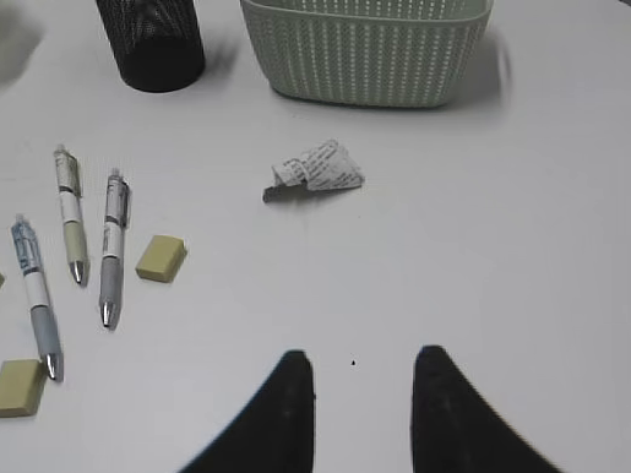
Please indicate whether the robot's gripper is to the left or right of the paper at (322, 168) in the image.
Options: right | left
=> right
Horizontally in the photo, is the path from the grey pen at (25, 242) to the basket at (347, 52) to the right or to the left?
Options: right | left
=> right
robot gripper, reach the basket at (347, 52): which vertical image direction?
Options: down | up
=> up
In the camera image, is the grey pen at (25, 242) up or down from the basket at (347, 52)?
Options: up | down
=> down
